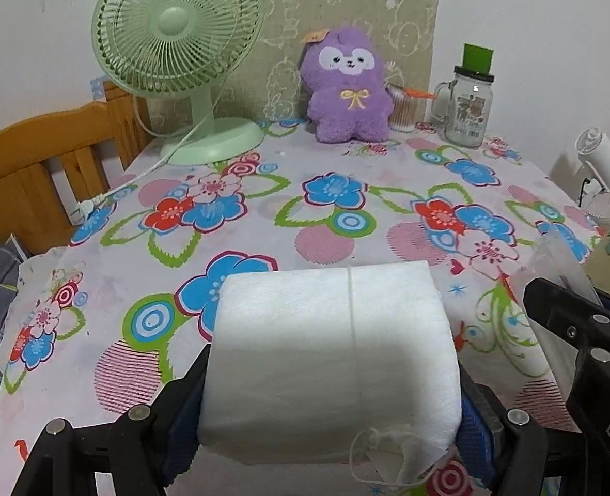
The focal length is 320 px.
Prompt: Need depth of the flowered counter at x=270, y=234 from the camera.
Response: I'd say 30.2cm.

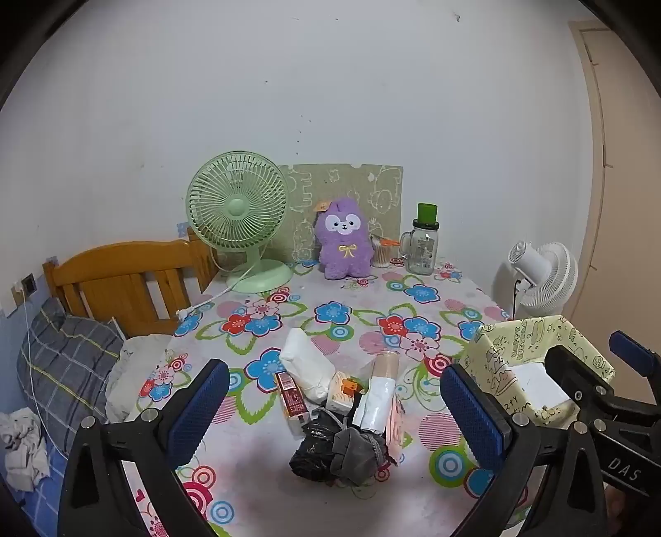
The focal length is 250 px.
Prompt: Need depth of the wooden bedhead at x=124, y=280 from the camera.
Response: I'd say 66.9cm.

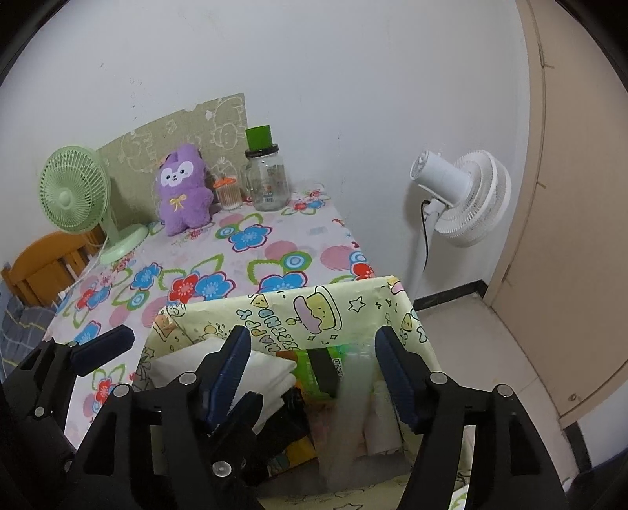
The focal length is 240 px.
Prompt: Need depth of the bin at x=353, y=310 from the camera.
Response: I'd say 18.5cm.

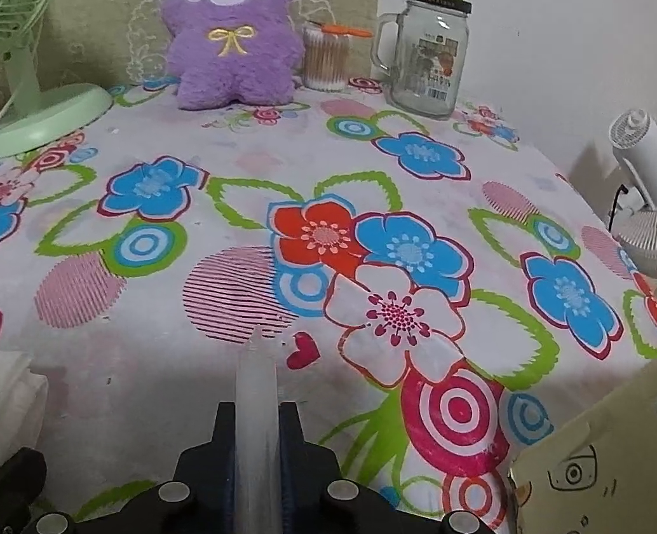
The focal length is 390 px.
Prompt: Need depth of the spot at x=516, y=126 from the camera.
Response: I'd say 58.3cm.

